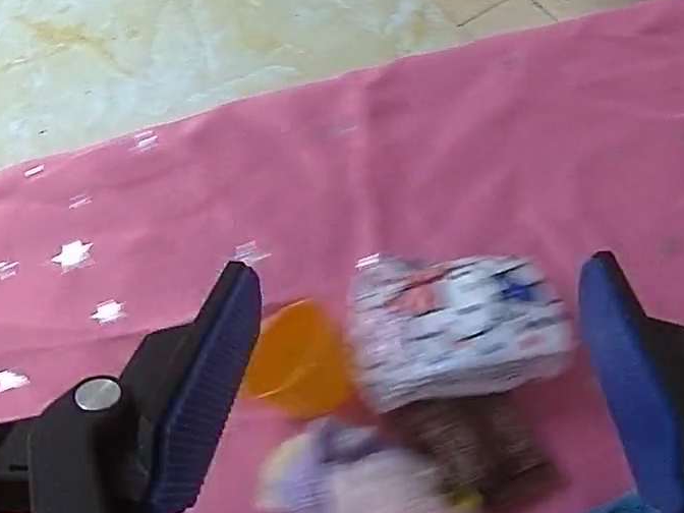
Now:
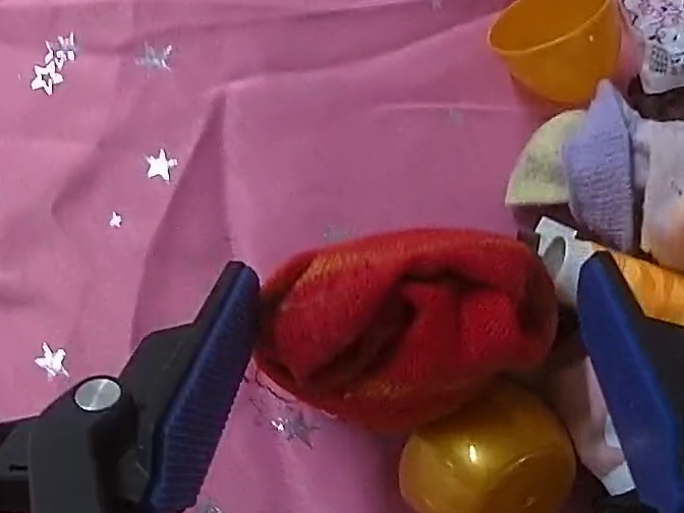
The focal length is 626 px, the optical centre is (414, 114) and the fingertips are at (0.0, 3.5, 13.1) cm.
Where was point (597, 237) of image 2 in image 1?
out of view
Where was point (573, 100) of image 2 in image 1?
[314, 419]
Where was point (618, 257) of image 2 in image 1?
out of view
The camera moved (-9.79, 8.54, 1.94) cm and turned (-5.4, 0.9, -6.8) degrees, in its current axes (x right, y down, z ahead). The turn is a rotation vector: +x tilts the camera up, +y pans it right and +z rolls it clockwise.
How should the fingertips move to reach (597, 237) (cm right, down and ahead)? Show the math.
In image 1: out of view, so can't triangulate
Depth ≈ 15.8 cm
Right of the camera ≈ 4.8 cm
Down from the camera ≈ 3.2 cm
From the fingertips = (right, down, depth) − fingertips = (4.8, 3.2, 15.8) − (0.0, 3.5, 13.1) = (4.8, -0.3, 2.7) cm
Would closing now pinch that exact spot? no
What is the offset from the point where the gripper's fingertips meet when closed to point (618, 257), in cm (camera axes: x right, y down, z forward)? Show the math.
In image 1: out of view, so can't triangulate
Depth ≈ 14.6 cm
Right of the camera ≈ 5.0 cm
Down from the camera ≈ 3.5 cm
From the fingertips = (right, down, depth) − fingertips = (5.0, 3.5, 14.6) − (0.0, 3.5, 13.1) = (5.0, 0.0, 1.5) cm
Would closing now pinch that exact spot? no
